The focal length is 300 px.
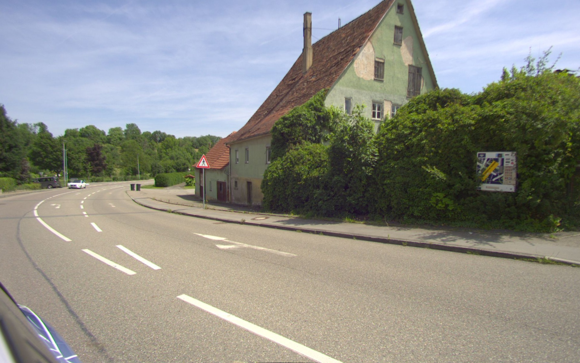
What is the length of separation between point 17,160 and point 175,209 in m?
33.0

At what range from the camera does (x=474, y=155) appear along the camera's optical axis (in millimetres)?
8738

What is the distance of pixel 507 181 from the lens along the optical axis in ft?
25.7

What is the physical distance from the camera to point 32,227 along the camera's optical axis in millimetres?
11083

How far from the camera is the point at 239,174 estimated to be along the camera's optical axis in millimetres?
23886

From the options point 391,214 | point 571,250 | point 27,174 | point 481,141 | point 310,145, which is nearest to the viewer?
point 571,250

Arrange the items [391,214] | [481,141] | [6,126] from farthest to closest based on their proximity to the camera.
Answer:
[6,126] > [391,214] > [481,141]

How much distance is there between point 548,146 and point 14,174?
1958 inches

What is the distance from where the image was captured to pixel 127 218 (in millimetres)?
14716

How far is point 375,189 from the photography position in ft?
34.2

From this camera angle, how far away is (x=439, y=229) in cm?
813

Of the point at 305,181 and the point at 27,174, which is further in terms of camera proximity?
the point at 27,174

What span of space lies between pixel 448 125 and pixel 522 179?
235cm

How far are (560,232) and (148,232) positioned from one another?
37.2 ft

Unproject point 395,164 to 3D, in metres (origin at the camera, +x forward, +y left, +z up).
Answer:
(9.85, -3.61, 0.50)

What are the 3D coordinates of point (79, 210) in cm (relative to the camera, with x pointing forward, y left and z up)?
(1897, 1297, -187)

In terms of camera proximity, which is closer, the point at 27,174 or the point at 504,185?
the point at 504,185

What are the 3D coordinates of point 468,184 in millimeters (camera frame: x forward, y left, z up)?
(8625, -5227, -111)

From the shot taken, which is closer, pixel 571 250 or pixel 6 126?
pixel 571 250

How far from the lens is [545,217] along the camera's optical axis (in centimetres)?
759

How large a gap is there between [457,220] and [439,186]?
1.04 metres

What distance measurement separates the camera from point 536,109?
7.23 m

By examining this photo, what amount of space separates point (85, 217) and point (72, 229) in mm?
4801
